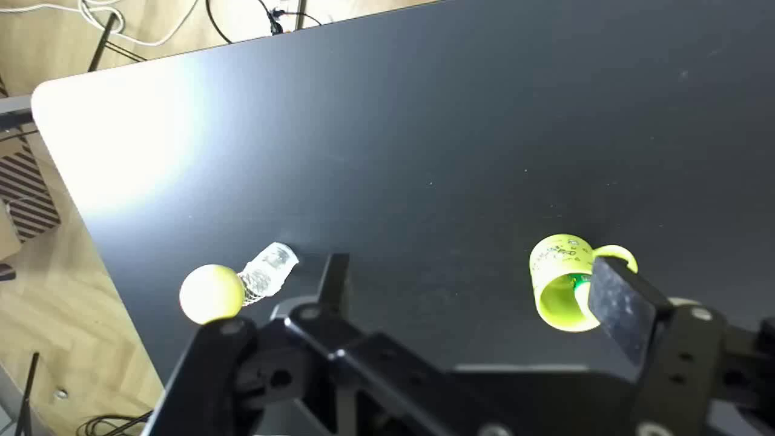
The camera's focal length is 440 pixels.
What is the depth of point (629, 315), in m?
0.134
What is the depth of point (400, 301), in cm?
68.0
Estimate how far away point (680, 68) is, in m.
0.487
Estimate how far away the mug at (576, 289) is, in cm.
56.4
